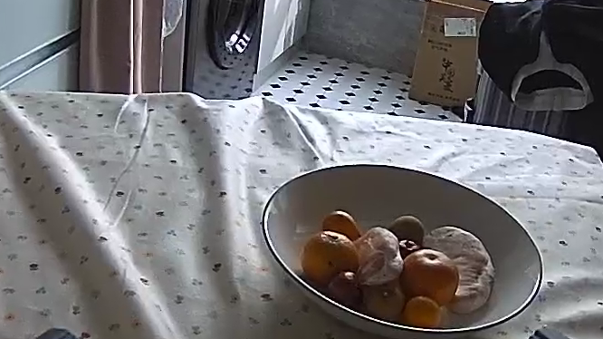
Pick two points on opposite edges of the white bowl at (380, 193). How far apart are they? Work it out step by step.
True size: about 20.7 cm
Edges: (263, 229), (542, 278)
Size in pixels = sqrt((542 - 263)^2 + (278 - 229)^2) = 283 px
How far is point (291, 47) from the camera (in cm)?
302.1
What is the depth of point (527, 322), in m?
0.477
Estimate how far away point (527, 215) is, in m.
0.616
